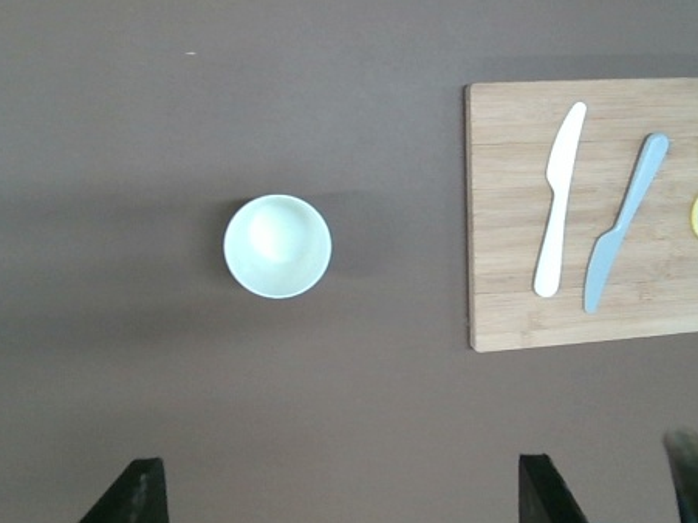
> Which is further off, the spot at pixel (643,418) or the spot at pixel (81,237)?
spot at pixel (643,418)
> Please give distance of the spot at pixel (327,54) from the spot at pixel (547,84). In cm, please.
18.8
> distance camera the spot at pixel (553,36)
In cm, please.
50.7
> Q: distance between the spot at pixel (81,237) and the spot at pixel (553,36)? In cm, please.
43.5
> Can you tell how far the spot at pixel (327,54) is from the camera? In cm, please.
49.4
